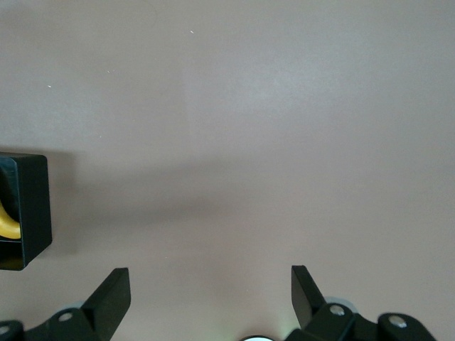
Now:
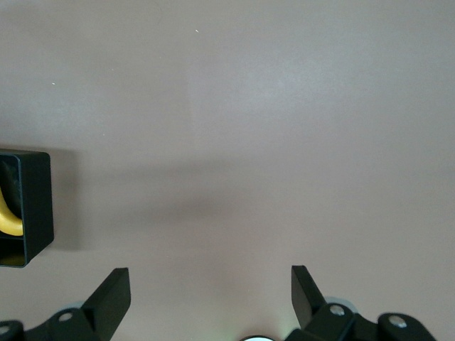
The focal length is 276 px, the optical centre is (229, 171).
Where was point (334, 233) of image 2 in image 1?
[332, 232]
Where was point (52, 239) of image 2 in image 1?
[51, 242]
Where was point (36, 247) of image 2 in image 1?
[34, 250]
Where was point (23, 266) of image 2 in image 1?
[21, 268]
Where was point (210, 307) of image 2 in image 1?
[209, 307]
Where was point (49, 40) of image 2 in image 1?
[45, 43]
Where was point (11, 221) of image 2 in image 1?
[8, 224]
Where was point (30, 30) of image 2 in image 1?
[26, 33]
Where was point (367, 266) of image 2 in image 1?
[366, 265]
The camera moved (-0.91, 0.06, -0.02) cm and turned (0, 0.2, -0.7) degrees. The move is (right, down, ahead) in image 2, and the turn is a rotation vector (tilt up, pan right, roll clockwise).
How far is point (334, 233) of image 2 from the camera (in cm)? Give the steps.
In image 1: (332, 232)
Lens distortion: small
With the camera's turn undone = (332, 232) rotated by (0, -0.2, 0.7) degrees = (330, 233)
Shift in x = 330 - 334 = -4 px, too small to triangulate
Depth ≈ 64.1 cm
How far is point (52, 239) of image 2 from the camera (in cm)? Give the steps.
In image 1: (51, 242)
Lens distortion: small
With the camera's turn undone = (51, 242) rotated by (0, -0.2, 0.7) degrees = (49, 240)
Shift in x = 49 - 52 = -3 px, too small to triangulate
Depth ≈ 66.5 cm
